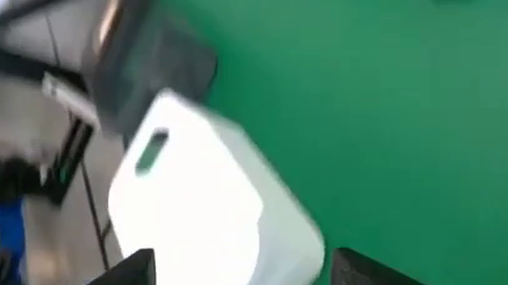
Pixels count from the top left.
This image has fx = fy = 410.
1. Is the white tray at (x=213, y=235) positioned less than 20 centimetres from the arm's fingertips?
no
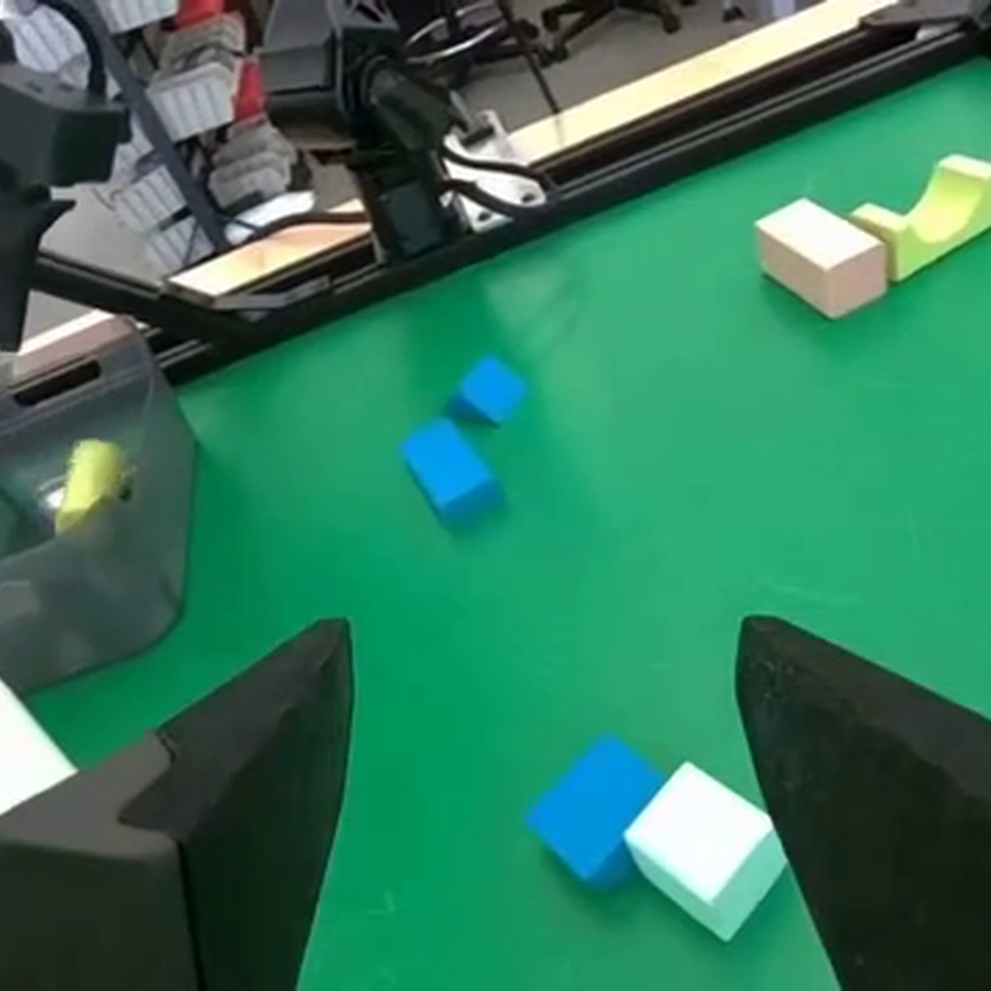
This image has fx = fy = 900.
2. Is the dark tray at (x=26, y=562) positioned less than 50 centimetres from the arm's fingertips?
yes
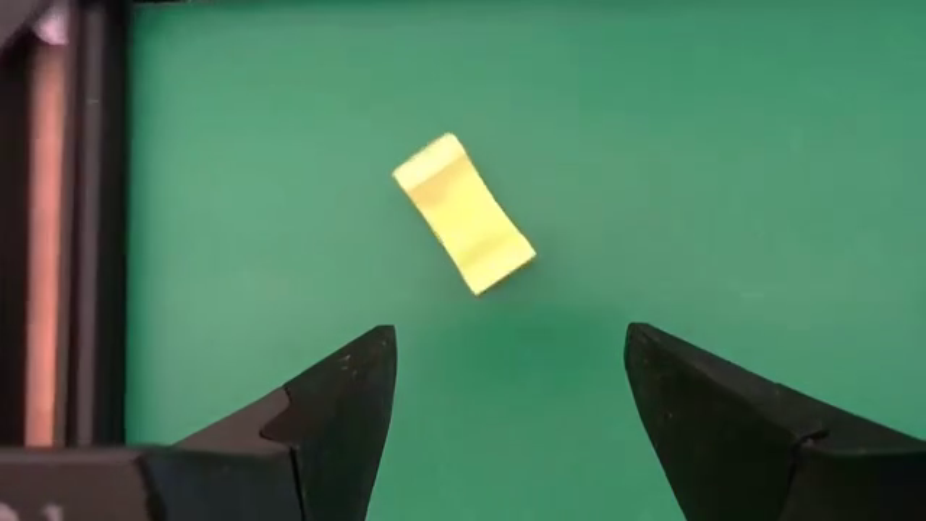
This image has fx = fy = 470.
3. Is the yellow block positioned less than 20 centimetres from the arm's fingertips?
yes
